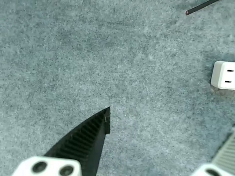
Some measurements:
[request] How far from the outlet socket seen at (224, 75) is the point at (214, 57)? Use millimeters. Roughly is fine. Answer in JSON.
[reply] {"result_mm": 29}
[request] how far away is the point at (4, 138) from the camera in this shot
Use millimeters. Roughly is fine. Answer in JSON.
[reply] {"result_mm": 254}
[request] What is the direct line distance between the point at (4, 138) and the point at (16, 57)? Use millimeters. Roughly is fine. Answer in JSON.
[reply] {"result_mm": 125}
[request] Camera-to-point at (7, 154) range? Use millimeters. Roughly is fine. Answer in JSON.
[reply] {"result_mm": 257}
